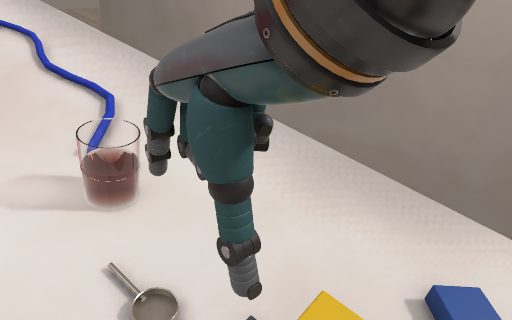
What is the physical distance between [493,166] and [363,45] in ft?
6.49

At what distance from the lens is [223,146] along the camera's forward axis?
0.16m

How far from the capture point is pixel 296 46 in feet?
0.38

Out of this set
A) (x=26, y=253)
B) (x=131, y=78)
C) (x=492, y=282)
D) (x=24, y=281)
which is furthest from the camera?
(x=131, y=78)

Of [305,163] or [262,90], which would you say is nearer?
[262,90]

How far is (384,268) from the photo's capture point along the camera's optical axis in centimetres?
45.8

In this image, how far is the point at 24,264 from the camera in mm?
379

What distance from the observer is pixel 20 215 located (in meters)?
0.43

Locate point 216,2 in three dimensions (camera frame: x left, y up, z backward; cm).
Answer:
(26.6, 106.2, -247.4)

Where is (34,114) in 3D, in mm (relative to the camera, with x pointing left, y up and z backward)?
(377, 77, -624)

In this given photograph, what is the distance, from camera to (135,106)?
2.324 ft

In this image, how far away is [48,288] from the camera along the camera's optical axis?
361 mm

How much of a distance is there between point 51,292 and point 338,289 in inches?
11.83

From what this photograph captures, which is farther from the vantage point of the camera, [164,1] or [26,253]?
[164,1]

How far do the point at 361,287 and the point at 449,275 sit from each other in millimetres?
130

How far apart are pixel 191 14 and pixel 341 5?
2.80 metres

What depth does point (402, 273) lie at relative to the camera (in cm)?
45.6

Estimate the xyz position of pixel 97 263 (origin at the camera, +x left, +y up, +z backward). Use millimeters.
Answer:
(170, -111, -395)

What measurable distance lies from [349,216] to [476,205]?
1650 mm

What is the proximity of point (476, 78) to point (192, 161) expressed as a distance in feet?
5.96

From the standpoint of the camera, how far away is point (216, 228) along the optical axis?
46.8cm

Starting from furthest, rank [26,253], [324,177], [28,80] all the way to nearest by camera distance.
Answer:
1. [28,80]
2. [324,177]
3. [26,253]

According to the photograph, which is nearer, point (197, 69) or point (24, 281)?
point (197, 69)
